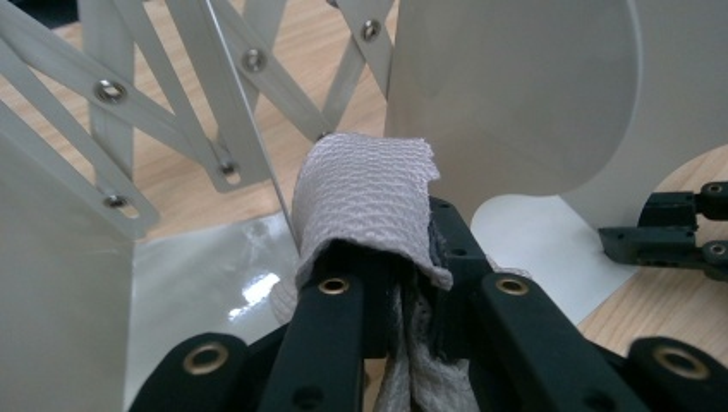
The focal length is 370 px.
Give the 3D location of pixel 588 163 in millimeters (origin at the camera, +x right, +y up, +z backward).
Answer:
(67, 13, -111)

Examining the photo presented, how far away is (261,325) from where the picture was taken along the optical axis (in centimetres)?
18.5

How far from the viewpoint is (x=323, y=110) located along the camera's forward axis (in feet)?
0.58

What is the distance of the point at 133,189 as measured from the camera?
173 millimetres

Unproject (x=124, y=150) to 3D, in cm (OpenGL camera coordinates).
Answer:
(-10.2, 2.4, -15.8)

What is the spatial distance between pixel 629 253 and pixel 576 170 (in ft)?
0.37

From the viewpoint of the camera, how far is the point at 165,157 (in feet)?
0.77

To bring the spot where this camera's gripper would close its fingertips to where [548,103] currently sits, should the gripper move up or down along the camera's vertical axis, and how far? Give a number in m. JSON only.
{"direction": "up", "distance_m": 0.039}

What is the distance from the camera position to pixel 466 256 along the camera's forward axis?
0.256 ft

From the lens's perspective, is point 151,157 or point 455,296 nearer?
point 455,296

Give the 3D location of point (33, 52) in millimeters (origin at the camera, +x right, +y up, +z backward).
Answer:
(-105, 49, -118)

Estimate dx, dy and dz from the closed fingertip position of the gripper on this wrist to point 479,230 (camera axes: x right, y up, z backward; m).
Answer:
(0.057, -0.007, -0.103)

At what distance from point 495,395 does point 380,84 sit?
144mm

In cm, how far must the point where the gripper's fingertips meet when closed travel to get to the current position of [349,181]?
2.9

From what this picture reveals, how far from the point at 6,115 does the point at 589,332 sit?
265 millimetres

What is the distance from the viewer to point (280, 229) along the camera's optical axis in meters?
0.21

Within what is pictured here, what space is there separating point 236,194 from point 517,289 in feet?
0.61

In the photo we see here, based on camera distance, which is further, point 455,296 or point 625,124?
point 625,124

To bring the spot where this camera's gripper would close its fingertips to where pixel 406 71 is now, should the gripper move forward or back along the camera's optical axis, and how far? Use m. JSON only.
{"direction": "forward", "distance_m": 0.050}

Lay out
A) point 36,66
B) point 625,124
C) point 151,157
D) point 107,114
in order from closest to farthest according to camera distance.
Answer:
point 625,124, point 36,66, point 107,114, point 151,157

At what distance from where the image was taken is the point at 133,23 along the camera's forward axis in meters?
0.12

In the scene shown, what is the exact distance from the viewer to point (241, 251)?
8.08 inches

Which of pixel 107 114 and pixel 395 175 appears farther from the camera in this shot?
pixel 107 114

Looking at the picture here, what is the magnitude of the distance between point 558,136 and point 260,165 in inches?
5.05

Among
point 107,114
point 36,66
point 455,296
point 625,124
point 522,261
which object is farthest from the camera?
point 522,261

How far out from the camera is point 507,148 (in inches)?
5.24

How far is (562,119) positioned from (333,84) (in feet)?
0.32
